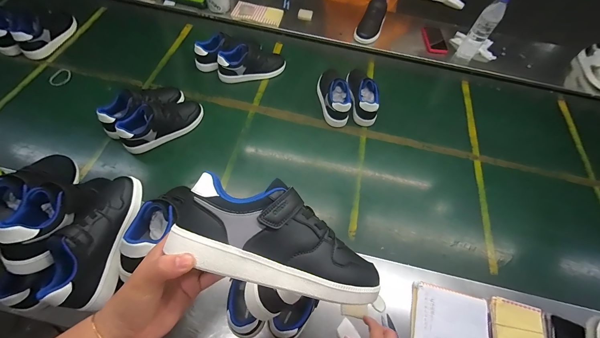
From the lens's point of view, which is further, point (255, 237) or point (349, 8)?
point (349, 8)

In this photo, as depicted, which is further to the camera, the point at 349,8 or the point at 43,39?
the point at 349,8

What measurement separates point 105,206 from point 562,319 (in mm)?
954

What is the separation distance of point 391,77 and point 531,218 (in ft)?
2.530

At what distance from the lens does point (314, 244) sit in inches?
10.73

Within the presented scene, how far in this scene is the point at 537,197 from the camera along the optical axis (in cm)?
107.7

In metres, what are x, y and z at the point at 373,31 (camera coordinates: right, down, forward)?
(0.273, -0.513, 1.025)

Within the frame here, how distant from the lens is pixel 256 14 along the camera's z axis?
1.043m

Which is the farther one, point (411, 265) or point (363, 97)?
point (363, 97)

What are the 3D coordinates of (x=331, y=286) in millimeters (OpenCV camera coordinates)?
(30, 110, 259)

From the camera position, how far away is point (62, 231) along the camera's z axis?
42.7 centimetres

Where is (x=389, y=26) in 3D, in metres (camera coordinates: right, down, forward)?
(0.414, -0.659, 1.273)

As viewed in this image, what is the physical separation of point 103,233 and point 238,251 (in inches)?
13.36

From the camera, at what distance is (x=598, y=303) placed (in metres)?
0.684

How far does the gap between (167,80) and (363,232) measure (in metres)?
1.087

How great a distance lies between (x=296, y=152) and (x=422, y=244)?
1.510ft

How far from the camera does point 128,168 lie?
0.747 metres

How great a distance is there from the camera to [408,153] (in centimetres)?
83.1

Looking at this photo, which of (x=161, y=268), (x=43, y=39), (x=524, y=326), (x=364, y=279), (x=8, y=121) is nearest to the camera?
(x=161, y=268)

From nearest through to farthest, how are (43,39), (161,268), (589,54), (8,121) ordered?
1. (161,268)
2. (8,121)
3. (43,39)
4. (589,54)

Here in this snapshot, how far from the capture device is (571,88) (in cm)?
104.1

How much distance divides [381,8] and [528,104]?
623 mm

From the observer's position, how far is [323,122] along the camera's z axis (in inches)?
33.31
